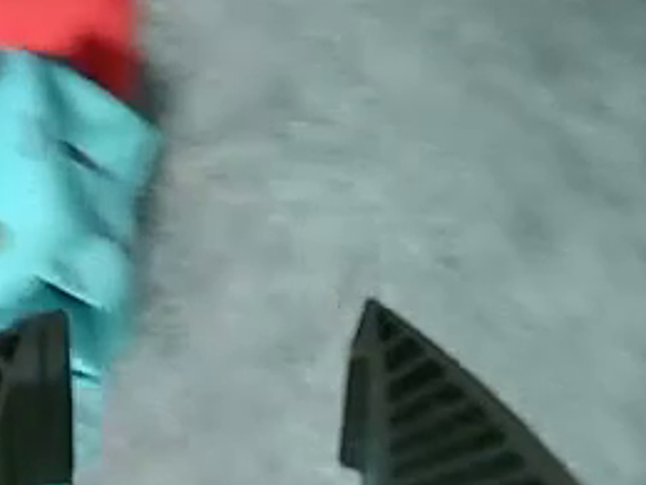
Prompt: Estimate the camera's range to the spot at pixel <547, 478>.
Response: Roughly 104 millimetres from the viewpoint.

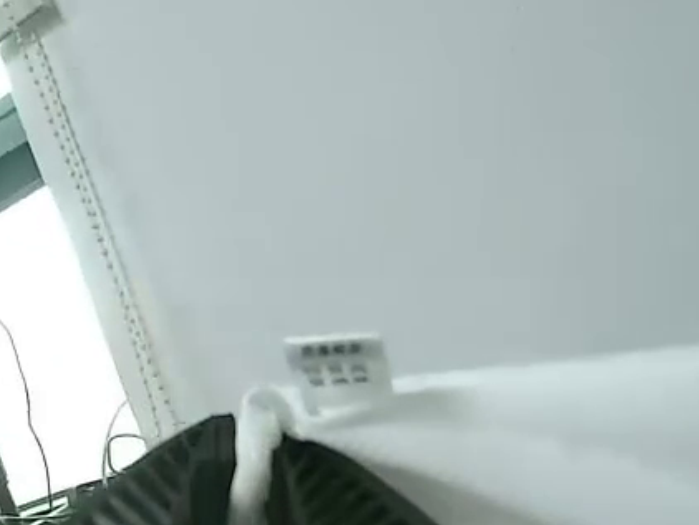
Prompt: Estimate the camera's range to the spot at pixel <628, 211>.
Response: Roughly 510 millimetres from the viewpoint.

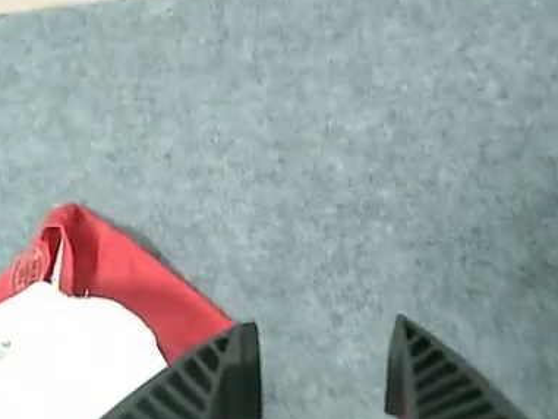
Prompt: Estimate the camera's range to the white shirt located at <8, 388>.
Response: Roughly 323 millimetres from the viewpoint.

